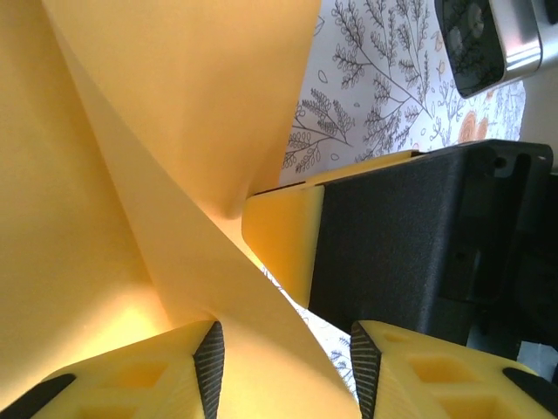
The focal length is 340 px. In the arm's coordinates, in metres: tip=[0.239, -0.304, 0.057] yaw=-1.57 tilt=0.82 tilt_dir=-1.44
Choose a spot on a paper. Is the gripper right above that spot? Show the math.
Paper: pixel (174, 105)
Going straight down, the gripper lands at: (277, 327)
Gap right in the image ≈ -0.002 m
Gap up in the image ≈ 0.060 m
Image right, in the arm's axes = (cos(yaw), sin(yaw)) = (cos(-1.57), sin(-1.57)) = (0.001, -1.000)
Image up, in the arm's axes = (-sin(yaw), cos(yaw)) = (1.000, 0.001)
Move = gap right * image right + gap up * image up = -0.002 * (0.001, -1.000) + 0.060 * (1.000, 0.001) = (0.060, 0.002) m
New position = tip + move = (0.239, -0.304) + (0.060, 0.002) = (0.299, -0.302) m
Distance to move = sqrt(0.060^2 + 0.002^2) = 0.060 m
Lined up (within 0.02 m)? 0.060 >= 0.02, so no
